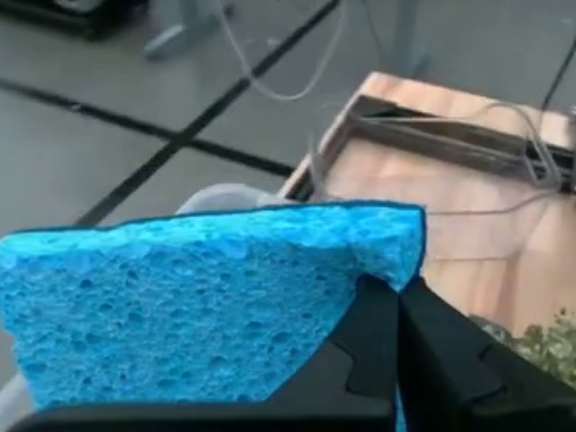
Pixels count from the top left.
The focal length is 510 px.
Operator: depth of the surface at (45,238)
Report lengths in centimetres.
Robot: ~12.5 centimetres
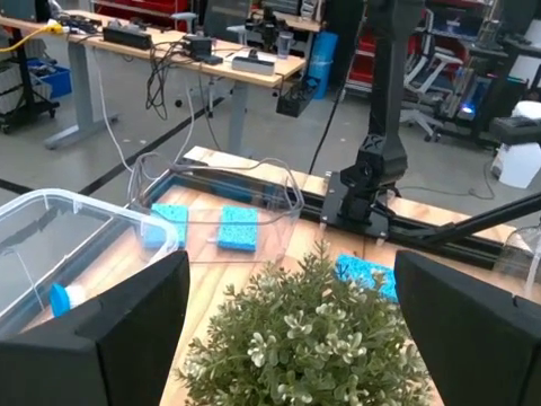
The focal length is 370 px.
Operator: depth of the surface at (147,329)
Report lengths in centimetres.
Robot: ~7.5 centimetres
